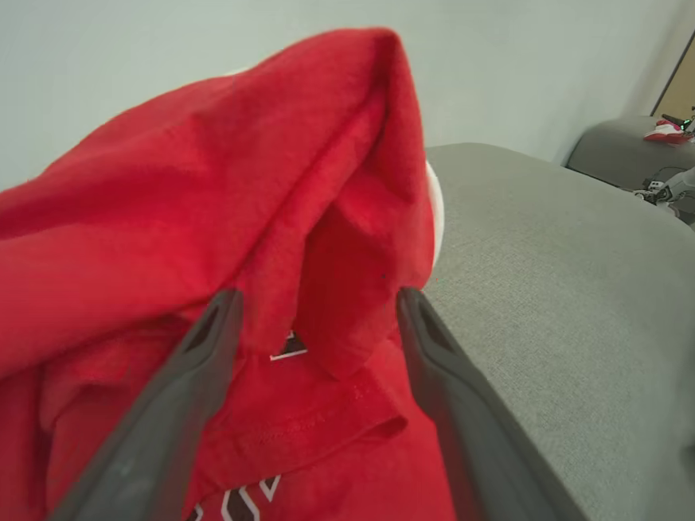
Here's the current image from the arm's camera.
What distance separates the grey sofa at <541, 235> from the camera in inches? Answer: 17.4 in
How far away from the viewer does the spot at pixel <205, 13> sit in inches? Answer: 17.4 in
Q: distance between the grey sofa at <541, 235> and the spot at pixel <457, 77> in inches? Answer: 19.0 in
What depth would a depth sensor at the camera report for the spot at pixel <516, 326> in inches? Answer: 11.7 in
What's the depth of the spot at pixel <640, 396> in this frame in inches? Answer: 10.4 in
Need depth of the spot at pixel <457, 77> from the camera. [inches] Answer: 31.3 in
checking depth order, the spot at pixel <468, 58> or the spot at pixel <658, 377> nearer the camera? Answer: The spot at pixel <658, 377>
